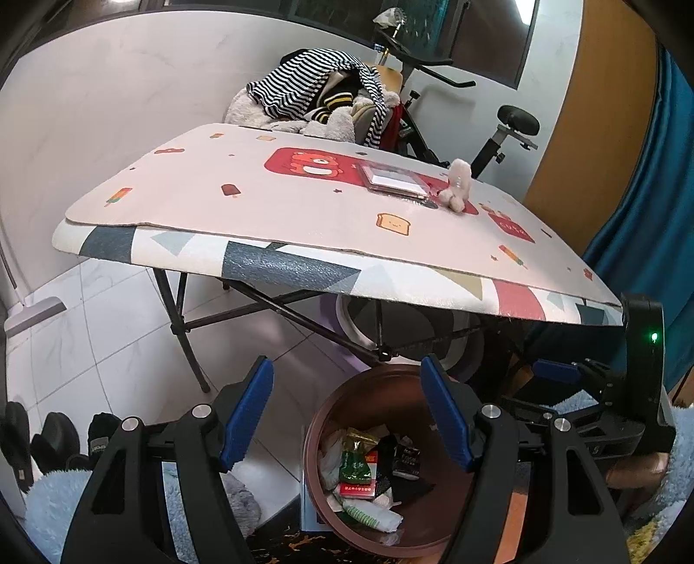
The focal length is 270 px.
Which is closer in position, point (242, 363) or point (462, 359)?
point (462, 359)

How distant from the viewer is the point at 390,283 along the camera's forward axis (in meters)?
0.230

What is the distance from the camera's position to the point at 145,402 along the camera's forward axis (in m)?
0.484

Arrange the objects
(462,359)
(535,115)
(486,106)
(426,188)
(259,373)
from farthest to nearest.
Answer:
(486,106) > (535,115) > (462,359) > (426,188) > (259,373)

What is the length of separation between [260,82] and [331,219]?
91.5 cm

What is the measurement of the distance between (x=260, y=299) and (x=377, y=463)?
330 mm

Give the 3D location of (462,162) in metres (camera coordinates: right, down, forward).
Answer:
(0.175, -0.188, 0.341)

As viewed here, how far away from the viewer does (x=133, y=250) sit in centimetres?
19.1

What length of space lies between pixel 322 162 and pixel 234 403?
444 mm

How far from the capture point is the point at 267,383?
10.5cm

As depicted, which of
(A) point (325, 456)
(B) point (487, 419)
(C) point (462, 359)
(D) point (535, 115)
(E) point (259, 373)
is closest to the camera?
(B) point (487, 419)

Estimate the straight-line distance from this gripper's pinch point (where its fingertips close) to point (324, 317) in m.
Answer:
0.472

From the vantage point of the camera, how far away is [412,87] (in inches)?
48.64

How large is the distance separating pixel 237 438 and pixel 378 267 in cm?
19.1

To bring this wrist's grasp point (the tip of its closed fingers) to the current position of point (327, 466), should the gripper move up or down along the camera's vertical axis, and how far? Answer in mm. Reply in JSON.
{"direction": "down", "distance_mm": 233}

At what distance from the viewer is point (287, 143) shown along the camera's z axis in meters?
0.499

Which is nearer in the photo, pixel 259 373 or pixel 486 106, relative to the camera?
pixel 259 373

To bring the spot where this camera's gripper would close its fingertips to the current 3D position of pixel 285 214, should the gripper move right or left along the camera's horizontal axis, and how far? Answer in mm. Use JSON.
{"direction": "left", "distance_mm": 62}

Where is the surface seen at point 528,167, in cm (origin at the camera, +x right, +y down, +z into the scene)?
(94.5, -62.5, 103.4)

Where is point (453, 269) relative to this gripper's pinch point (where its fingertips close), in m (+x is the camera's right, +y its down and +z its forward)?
(0.111, -0.055, 0.130)

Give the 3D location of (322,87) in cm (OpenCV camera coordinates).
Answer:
(-8.1, -72.5, 76.2)

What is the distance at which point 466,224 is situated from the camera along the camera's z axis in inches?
14.27

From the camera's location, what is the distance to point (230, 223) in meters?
0.236

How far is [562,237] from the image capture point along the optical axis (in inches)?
25.66

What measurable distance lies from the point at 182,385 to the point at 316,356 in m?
0.379

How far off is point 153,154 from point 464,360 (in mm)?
790
